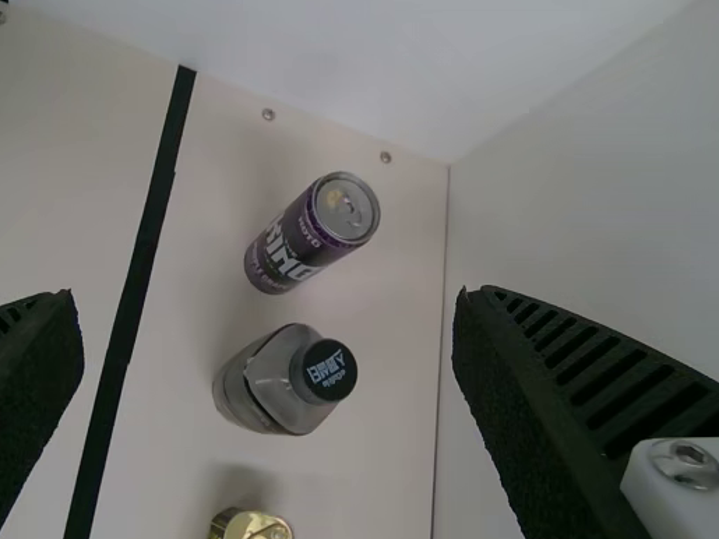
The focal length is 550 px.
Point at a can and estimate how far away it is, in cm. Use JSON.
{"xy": [331, 219], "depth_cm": 38.2}
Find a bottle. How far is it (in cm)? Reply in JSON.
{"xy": [288, 380], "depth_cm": 34.8}
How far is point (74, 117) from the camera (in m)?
0.48
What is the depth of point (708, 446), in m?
0.06
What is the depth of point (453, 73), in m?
0.51
